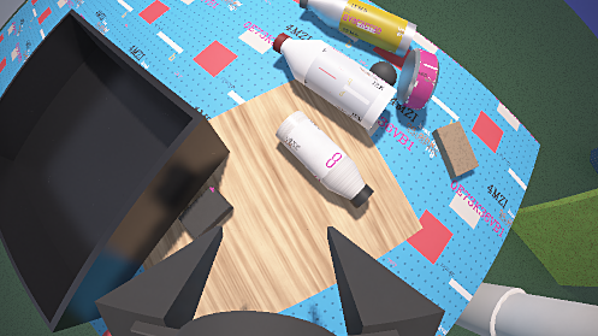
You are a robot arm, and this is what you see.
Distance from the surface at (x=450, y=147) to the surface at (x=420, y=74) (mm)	117
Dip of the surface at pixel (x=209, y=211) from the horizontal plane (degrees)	0
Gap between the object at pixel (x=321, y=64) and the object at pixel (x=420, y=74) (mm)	10
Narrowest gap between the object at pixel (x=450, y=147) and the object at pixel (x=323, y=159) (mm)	128
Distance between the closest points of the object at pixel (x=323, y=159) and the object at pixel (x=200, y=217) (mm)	99
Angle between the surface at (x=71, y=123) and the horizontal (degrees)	0
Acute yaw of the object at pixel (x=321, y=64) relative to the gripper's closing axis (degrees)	40
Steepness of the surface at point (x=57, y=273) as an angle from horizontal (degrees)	90
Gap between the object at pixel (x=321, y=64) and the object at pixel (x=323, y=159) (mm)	36
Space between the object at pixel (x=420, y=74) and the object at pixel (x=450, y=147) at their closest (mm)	37
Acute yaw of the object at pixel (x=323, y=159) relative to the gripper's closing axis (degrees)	47
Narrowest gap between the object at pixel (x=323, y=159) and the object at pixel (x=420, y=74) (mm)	110
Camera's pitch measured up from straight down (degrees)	14
